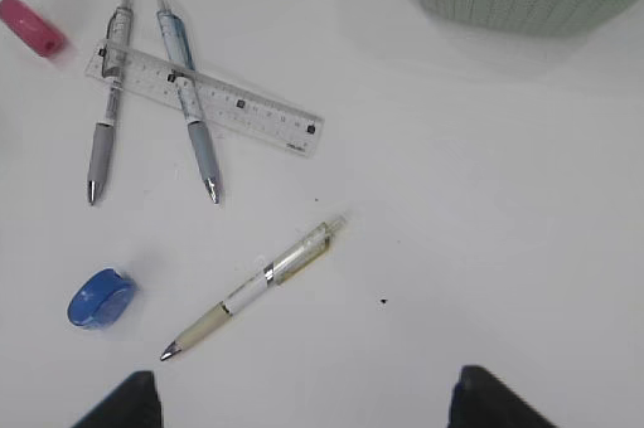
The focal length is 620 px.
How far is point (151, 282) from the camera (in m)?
0.420
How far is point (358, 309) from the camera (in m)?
0.400
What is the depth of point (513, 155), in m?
0.394
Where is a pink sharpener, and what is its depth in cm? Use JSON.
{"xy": [46, 40], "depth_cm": 41.9}
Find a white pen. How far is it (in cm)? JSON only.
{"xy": [300, 254], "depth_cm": 39.9}
